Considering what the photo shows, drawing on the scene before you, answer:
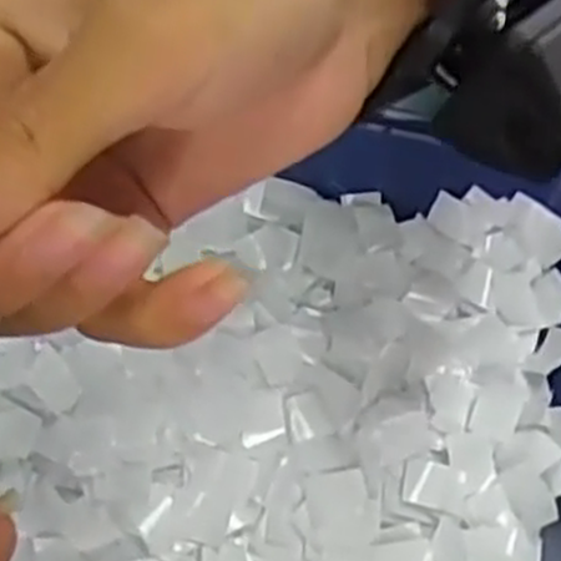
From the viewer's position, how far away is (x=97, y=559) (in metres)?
0.307

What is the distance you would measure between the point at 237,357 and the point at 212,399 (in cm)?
1.7

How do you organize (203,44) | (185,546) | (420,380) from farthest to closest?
(420,380)
(185,546)
(203,44)

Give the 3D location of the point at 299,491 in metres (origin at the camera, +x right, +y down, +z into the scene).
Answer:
(0.006, 0.069, 0.321)

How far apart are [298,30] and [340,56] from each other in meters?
0.028

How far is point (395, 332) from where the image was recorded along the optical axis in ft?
1.140

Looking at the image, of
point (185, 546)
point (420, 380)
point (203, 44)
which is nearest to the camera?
point (203, 44)

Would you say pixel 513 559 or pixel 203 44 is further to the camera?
pixel 513 559

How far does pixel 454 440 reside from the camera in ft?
1.096

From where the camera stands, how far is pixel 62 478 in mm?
316

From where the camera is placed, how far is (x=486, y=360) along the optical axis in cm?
34.6

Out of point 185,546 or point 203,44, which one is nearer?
point 203,44

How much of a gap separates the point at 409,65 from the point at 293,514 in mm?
159

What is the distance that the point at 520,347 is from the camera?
0.352 m

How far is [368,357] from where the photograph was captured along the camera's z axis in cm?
33.9

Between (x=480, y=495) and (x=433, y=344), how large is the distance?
52 millimetres

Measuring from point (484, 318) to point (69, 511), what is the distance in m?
0.160

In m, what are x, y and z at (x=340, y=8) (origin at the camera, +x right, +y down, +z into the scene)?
(0.013, -0.058, 0.199)

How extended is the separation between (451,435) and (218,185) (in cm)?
15.4

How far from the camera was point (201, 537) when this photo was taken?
0.312m

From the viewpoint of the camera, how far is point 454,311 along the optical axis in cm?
35.3

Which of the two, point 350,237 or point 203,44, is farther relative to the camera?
point 350,237

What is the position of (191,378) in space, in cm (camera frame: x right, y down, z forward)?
(-3.0, 3.3, 32.5)
